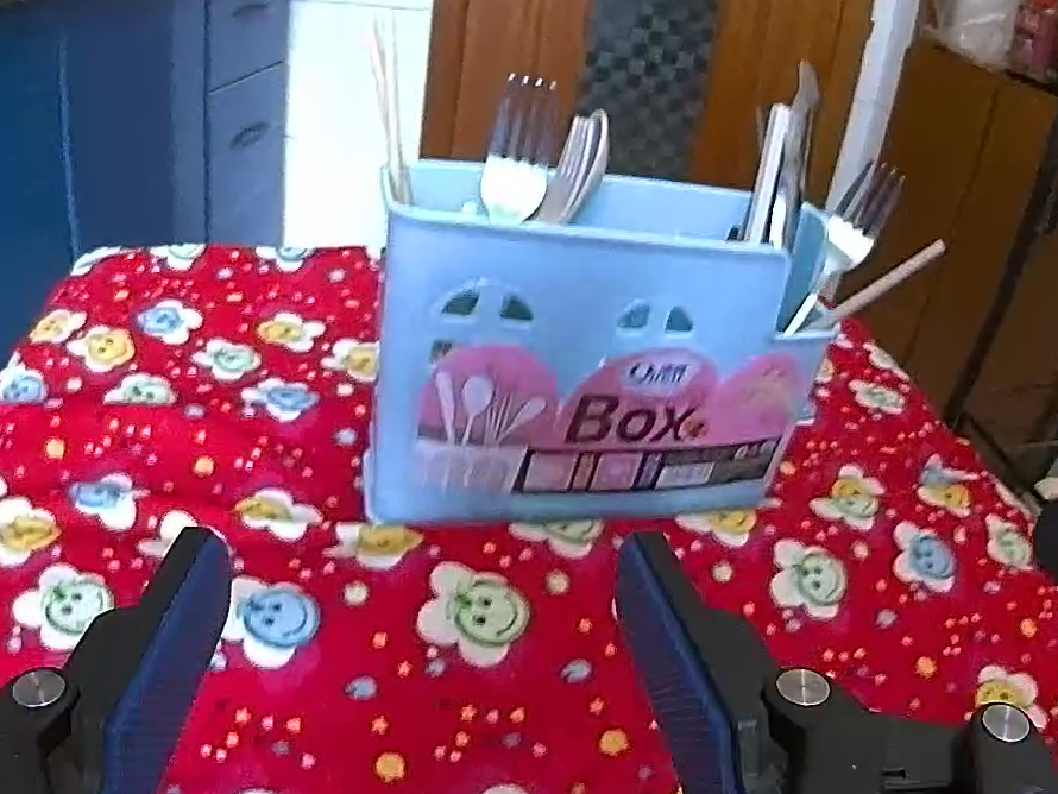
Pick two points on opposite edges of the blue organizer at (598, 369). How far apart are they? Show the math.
Actual size ≈ 14.2 cm
Edge pixels: (592, 517), (616, 177)
Size in the image = √((616 - 592)² + (517 - 177)²) = 341 px
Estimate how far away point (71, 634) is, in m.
0.221
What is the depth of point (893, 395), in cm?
41.9
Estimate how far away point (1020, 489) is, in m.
0.392
